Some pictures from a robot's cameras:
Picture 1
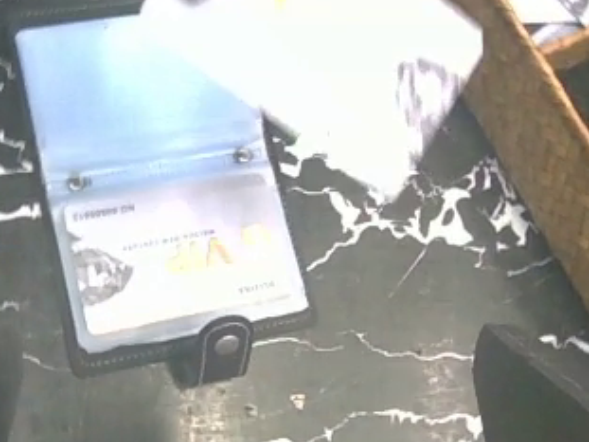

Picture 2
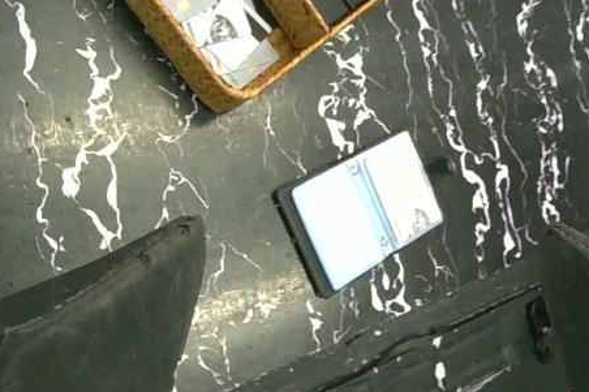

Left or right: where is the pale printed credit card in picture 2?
right
